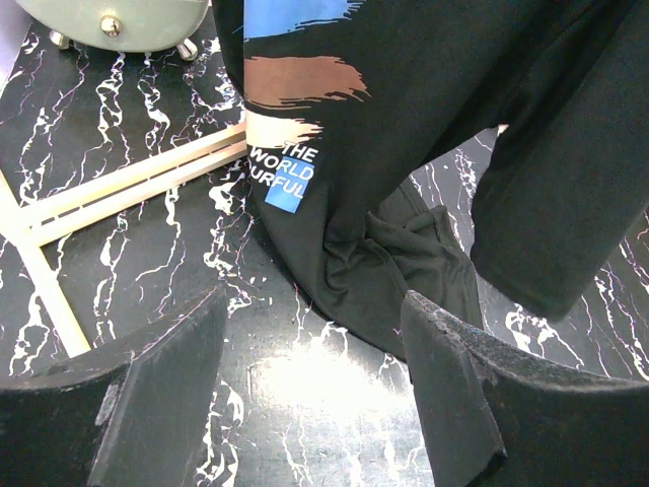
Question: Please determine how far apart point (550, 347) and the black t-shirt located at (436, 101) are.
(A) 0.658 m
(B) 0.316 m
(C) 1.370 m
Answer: B

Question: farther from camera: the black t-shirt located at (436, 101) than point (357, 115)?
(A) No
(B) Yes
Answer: A

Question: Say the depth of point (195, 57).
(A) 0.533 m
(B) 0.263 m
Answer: A

